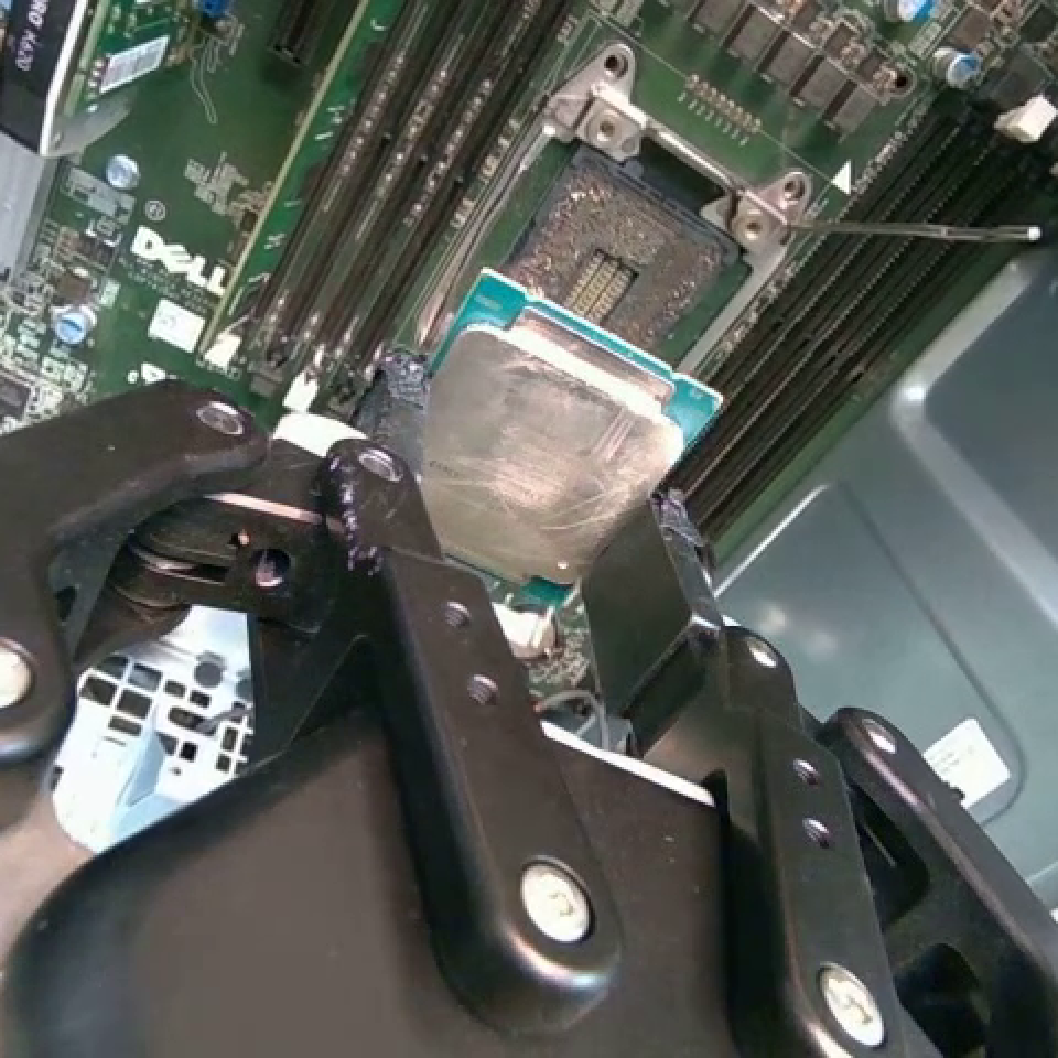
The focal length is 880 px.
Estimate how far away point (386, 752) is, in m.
0.075
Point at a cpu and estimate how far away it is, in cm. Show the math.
Location: (547, 439)
Edge pixels: (425, 386), (638, 502)
Apparent size = sqrt((638 - 425)**2 + (502 - 386)**2) = 243 px
True size ~ 4.2 cm
Distance from the camera = focal length * true size / apparent size = 880 * 4.2 / 243 = 15.2 cm
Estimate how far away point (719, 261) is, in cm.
23.0
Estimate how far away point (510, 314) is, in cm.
13.6
